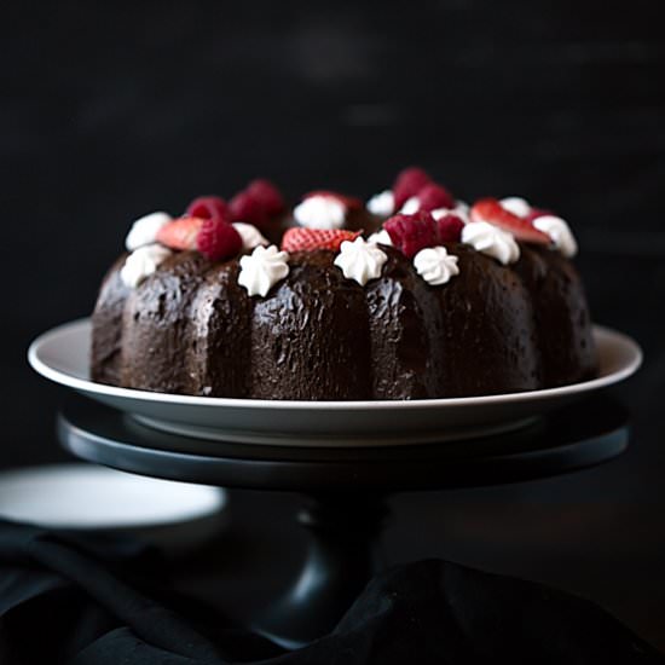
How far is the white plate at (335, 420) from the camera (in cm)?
92.5
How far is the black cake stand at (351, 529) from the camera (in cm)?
94.7
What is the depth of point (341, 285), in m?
0.959
